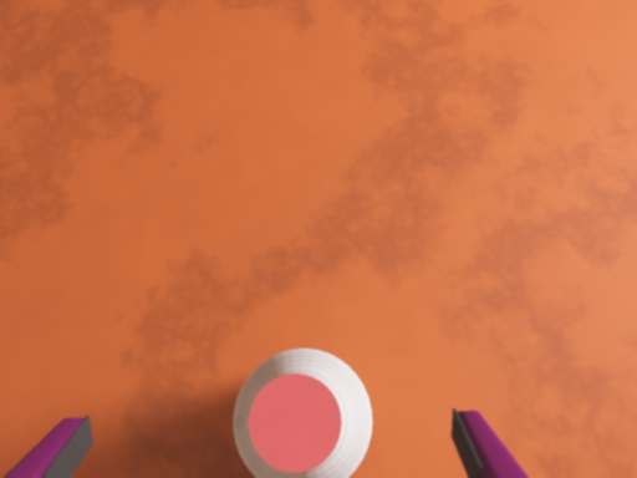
Quick check: fingertips to the bottle at pixel 302,417, along the approach axis, how far? Tell me briefly. About 5.5 cm, forward only.
Fingertips to the surface at 233,163: how far? Answer in a sentence. It measures 23.7 cm.
how much to nudge the hand left or right for the bottle at pixel 302,417
Tell me briefly. Just about 0.5 cm right.
Give me the in-plane correction for aiming the gripper at the surface at 72,153. Answer in a sentence. It needs 14.6 cm left and 3.3 cm up.
how far forward must the claw go to be level with the surface at 72,153
Tell me briefly. 24.0 cm or so.
How far would the fingers have to move in a straight line to touch the surface at 510,352? Answer in a sentence. It's 21.1 cm.
